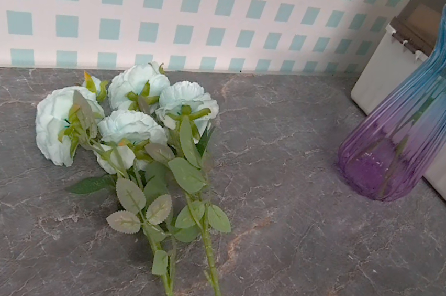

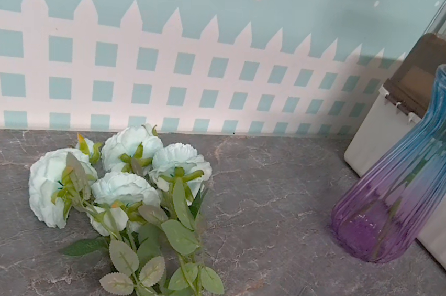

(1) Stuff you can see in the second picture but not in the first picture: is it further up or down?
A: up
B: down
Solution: A
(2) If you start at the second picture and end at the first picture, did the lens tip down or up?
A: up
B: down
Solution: B
